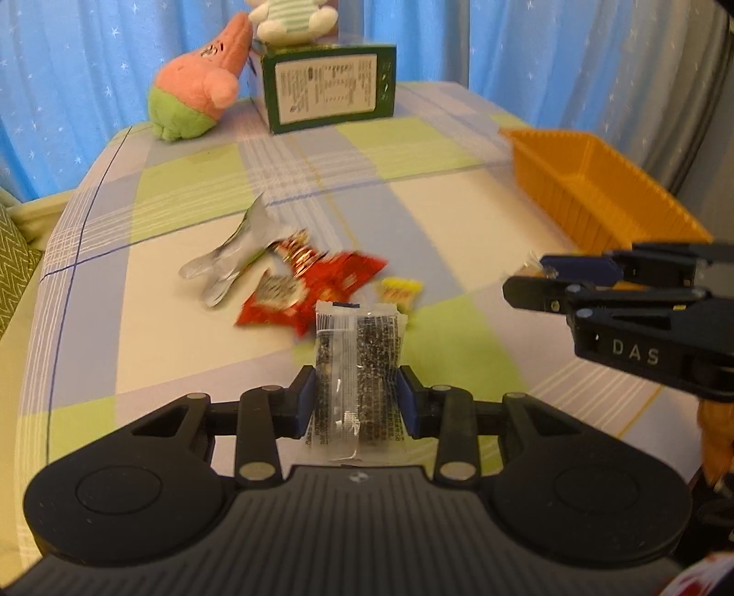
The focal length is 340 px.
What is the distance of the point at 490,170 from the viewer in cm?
41.6

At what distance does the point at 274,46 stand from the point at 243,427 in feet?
1.671

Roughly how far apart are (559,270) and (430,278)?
12.3cm

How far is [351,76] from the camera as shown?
43.8 cm

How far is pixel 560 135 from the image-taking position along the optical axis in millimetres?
385

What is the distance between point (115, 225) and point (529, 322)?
44.8 cm

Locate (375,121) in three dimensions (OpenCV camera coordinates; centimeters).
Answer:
(2.7, -26.8, 49.7)

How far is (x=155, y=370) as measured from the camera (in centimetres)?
22.2

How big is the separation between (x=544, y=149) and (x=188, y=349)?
476mm

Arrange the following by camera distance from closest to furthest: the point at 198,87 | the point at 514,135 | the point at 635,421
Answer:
the point at 635,421, the point at 514,135, the point at 198,87

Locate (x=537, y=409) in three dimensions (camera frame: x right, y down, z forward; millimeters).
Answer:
(50, 33, 82)

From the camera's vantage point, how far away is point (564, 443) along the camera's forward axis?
0.062 m

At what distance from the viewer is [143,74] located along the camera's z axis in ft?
1.988

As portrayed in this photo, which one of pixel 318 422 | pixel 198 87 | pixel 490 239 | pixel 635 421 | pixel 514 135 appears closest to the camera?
pixel 318 422

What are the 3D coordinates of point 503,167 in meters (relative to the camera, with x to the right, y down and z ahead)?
(0.203, -0.171, 0.425)

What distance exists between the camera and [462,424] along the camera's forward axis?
7.9cm

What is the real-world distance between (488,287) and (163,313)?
28.0 cm

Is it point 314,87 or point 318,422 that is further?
point 314,87

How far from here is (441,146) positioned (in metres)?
0.451

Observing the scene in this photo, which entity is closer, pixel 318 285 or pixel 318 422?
pixel 318 422

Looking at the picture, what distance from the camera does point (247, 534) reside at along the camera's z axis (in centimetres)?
4.3

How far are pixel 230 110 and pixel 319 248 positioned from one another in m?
0.424

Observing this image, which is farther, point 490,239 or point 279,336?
point 490,239
